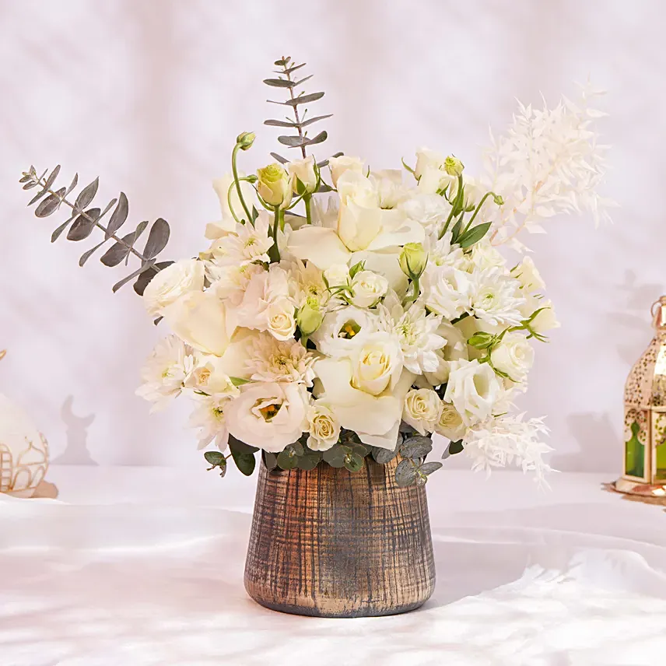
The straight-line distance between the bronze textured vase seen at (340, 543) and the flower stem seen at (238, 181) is 32.7 cm.
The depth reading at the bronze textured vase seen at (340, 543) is 121.0 cm.
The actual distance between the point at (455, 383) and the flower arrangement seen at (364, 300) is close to 10.4 cm.
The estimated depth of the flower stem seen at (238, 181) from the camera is 119.8 cm.
